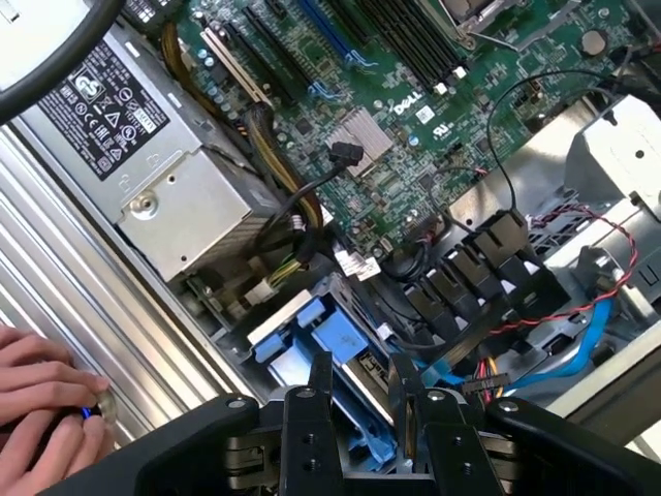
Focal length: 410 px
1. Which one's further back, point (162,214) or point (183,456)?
Point (162,214).
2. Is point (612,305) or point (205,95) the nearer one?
Point (612,305).
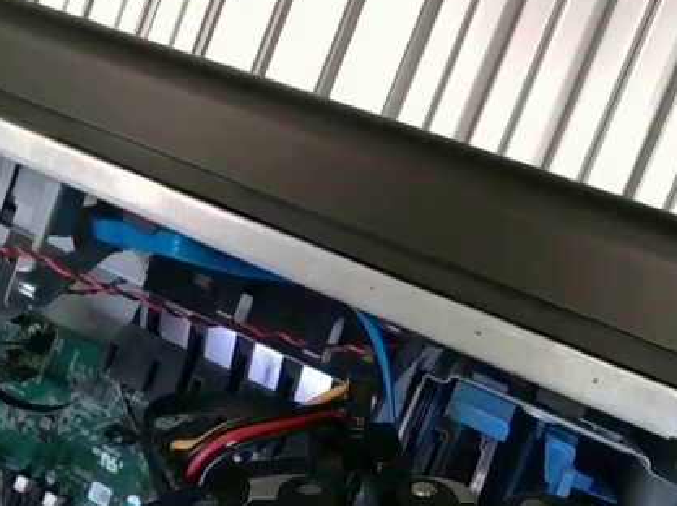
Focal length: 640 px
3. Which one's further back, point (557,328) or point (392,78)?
Point (392,78).
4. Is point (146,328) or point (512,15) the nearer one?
Point (146,328).
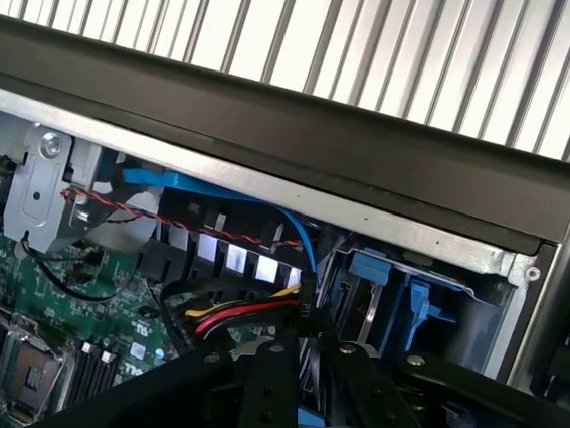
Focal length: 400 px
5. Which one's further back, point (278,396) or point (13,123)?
Point (13,123).
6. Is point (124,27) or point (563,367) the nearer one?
Point (563,367).
